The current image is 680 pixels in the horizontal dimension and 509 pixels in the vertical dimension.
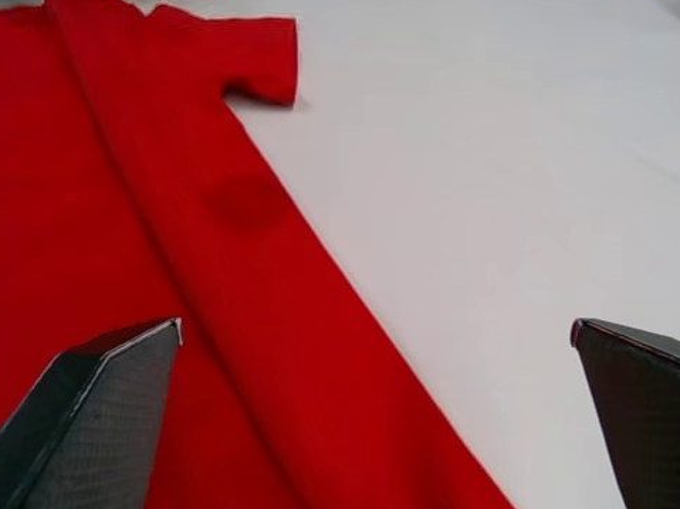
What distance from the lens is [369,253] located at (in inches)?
8.65

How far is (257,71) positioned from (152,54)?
0.199 ft

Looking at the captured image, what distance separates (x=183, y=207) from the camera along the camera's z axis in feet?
0.749

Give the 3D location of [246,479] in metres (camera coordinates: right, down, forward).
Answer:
(-0.025, 0.061, 0.148)

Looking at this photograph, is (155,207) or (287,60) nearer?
(155,207)

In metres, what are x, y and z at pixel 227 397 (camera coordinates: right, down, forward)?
(-0.034, 0.044, 0.168)

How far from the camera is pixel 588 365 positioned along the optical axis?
9.9cm

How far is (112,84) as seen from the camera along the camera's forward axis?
0.952ft

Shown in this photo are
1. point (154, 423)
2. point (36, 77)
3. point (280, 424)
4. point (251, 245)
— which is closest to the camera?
point (154, 423)

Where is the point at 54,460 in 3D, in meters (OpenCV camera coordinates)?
(-0.031, 0.022, 0.060)

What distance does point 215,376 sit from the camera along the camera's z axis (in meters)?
0.174

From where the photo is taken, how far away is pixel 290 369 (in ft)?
0.560

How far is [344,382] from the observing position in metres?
0.168

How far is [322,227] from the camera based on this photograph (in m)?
0.230

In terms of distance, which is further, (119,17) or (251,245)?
(119,17)

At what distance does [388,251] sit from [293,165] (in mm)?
73

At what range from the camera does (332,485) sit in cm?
14.4

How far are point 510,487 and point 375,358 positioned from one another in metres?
0.055

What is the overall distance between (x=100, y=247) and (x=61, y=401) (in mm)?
161

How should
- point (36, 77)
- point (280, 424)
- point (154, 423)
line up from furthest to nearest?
point (36, 77) → point (280, 424) → point (154, 423)

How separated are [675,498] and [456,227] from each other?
0.168 meters

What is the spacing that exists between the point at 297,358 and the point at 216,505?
0.163 feet
